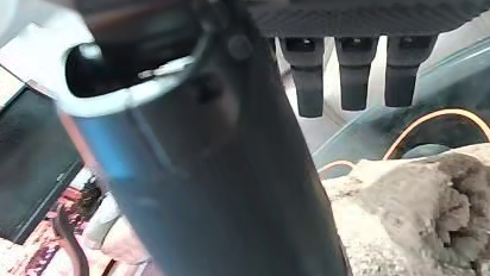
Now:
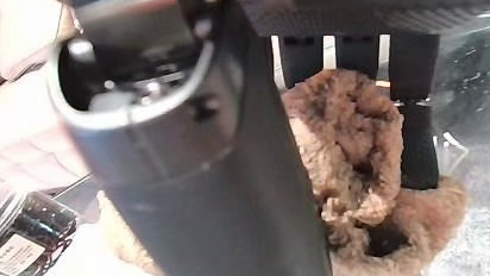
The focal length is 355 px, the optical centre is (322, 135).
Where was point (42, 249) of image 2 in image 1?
out of view
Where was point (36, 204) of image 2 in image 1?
hidden
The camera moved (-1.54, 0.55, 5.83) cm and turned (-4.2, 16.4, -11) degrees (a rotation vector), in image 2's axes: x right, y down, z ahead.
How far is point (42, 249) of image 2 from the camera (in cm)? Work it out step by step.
Match in image 1: out of view, so can't triangulate
Depth by eye: about 27.0 cm
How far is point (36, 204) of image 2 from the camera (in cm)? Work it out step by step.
Match in image 1: hidden, so can't triangulate
Depth by eye: about 27.2 cm
